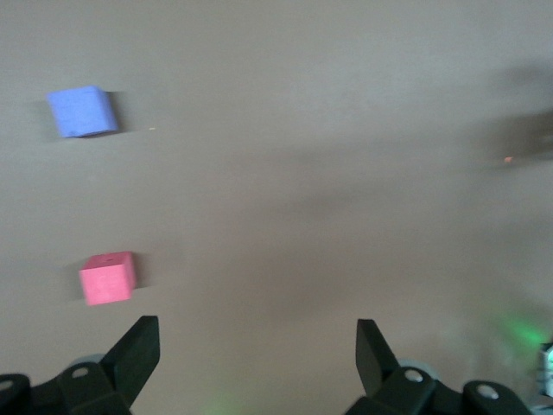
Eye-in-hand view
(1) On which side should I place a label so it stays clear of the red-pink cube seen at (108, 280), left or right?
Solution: right
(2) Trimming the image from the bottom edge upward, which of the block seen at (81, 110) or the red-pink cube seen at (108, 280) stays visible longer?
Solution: the block
